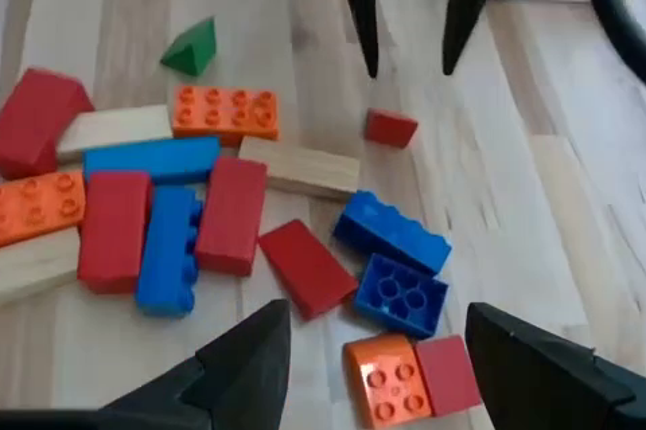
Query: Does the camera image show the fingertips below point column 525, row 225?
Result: Yes.
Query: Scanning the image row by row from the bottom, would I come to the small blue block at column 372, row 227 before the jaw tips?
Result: No.
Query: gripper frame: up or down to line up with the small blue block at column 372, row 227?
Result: Down.
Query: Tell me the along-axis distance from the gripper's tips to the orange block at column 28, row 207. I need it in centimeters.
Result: 12.0cm.
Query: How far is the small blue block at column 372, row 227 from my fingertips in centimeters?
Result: 13.9cm.
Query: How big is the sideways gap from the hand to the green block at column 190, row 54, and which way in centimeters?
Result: Left: 11.0cm.
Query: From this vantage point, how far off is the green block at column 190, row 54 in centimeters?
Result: 28.4cm.
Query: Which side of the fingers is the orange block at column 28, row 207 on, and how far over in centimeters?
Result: Left: 17.2cm.
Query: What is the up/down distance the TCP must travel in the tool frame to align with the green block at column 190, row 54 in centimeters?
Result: Up: 7.3cm.
